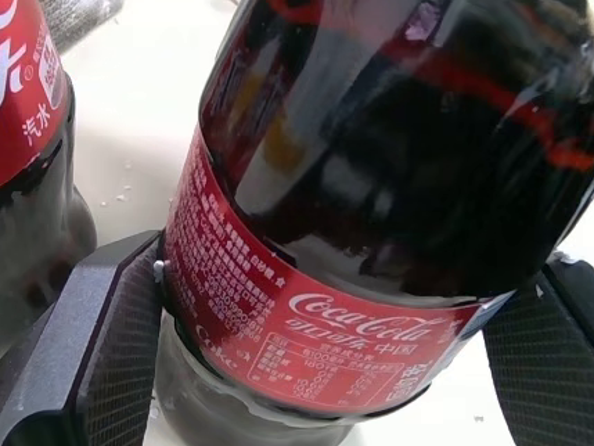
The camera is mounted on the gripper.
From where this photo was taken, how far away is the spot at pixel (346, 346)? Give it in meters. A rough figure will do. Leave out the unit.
0.07
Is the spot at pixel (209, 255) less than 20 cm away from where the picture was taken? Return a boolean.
true
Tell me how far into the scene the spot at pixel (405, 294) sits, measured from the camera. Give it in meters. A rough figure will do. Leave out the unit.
0.07
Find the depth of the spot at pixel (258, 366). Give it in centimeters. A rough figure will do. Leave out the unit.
8
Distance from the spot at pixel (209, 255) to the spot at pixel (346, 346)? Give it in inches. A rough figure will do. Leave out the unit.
1
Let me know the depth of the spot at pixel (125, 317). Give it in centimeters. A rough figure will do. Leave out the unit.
8
